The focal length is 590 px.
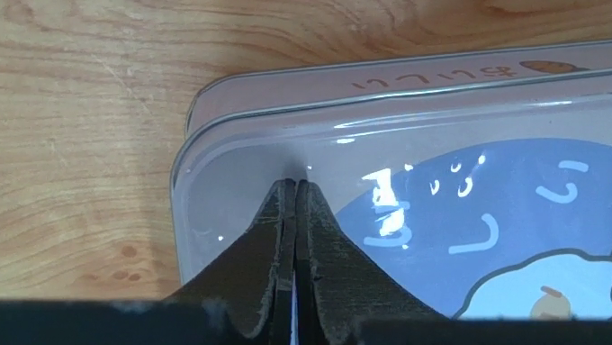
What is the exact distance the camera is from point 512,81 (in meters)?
0.165

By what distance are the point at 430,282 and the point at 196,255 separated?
0.067m

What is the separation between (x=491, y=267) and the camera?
171 millimetres

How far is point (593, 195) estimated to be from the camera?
16.6 cm

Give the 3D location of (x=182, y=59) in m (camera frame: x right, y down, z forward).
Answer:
(-0.042, -0.038, 0.194)

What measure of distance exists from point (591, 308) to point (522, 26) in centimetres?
9.6

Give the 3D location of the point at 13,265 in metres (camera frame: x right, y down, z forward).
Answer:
(-0.108, 0.034, 0.216)

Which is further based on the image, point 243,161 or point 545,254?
point 545,254

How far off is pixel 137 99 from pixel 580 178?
14.1cm

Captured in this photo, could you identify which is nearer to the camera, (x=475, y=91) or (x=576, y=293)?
(x=475, y=91)

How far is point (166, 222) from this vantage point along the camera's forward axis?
21.8 centimetres

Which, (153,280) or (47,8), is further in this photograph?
(153,280)

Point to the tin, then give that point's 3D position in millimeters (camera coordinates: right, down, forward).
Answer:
[418, 86], at (31, -24, 164)

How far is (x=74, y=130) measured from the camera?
19.9cm

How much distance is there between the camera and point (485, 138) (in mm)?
155

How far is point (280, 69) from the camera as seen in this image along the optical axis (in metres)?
0.199

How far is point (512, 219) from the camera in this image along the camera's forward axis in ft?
0.545
